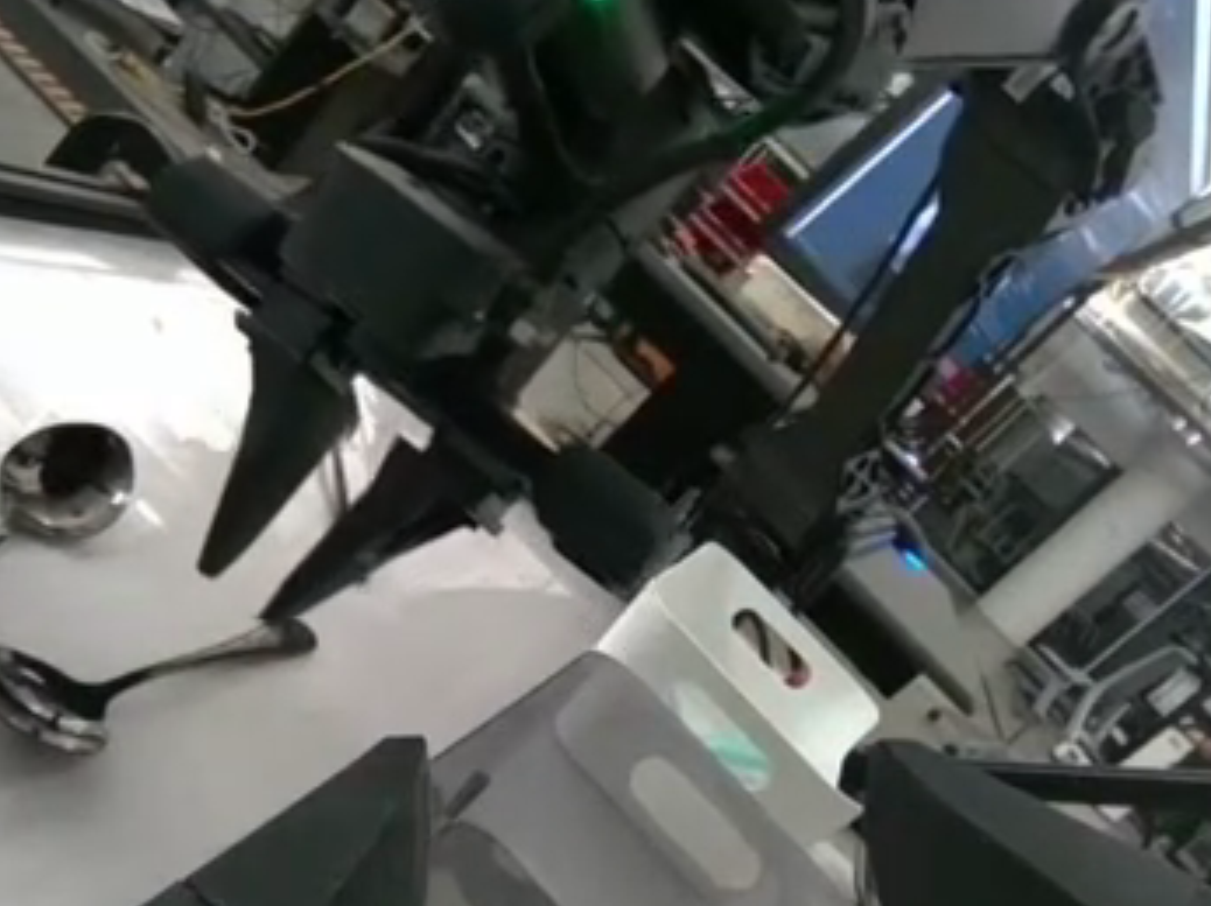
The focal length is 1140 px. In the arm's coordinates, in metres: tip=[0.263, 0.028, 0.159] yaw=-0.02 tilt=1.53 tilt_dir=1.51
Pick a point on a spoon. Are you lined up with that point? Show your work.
Spoon: at (64, 470)
Spot straight below the gripper: below the image
Offset right in the image ≈ -0.090 m
Offset up in the image ≈ 0.263 m
Image right, in the arm's axes = (cos(yaw), sin(yaw)) = (cos(-0.02), sin(-0.02)) = (1.000, -0.020)
Image up, in the arm's axes = (-sin(yaw), cos(yaw)) = (0.020, 1.000)
Move = offset right × image right + offset up × image up = -0.090 × (1.000, -0.020) + 0.263 × (0.020, 1.000) = (-0.085, 0.265) m
Target = tip + move = (0.263, 0.028) + (-0.085, 0.265) = (0.178, 0.293) m
Distance to move = √((-0.085)² + 0.265²) = 0.278 m
Lined up (within 0.02 m)? 0.278 ≥ 0.02, so no
